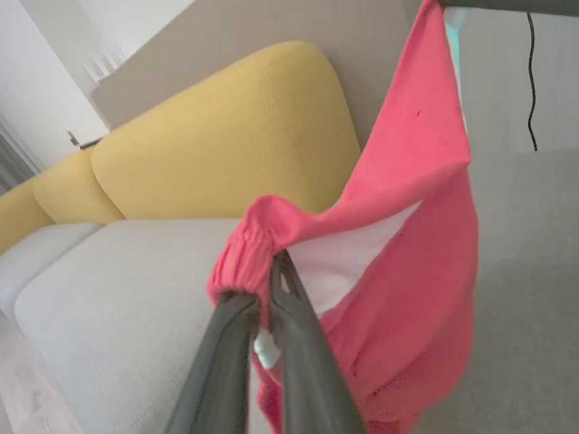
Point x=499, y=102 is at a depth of 37.0 in.
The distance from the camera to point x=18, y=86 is 70.0 in.
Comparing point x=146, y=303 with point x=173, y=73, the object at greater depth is point x=173, y=73.
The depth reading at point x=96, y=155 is 49.9 in.
